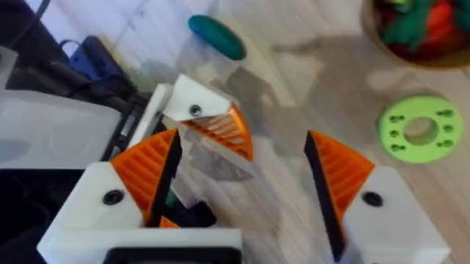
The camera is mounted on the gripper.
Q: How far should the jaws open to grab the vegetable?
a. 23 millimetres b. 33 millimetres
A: b
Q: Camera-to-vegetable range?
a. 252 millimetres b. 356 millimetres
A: b
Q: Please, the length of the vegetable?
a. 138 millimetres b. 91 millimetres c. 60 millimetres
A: b
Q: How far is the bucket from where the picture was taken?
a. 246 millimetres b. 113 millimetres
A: a
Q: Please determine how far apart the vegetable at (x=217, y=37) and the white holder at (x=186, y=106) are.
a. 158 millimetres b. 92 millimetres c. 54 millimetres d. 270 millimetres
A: a
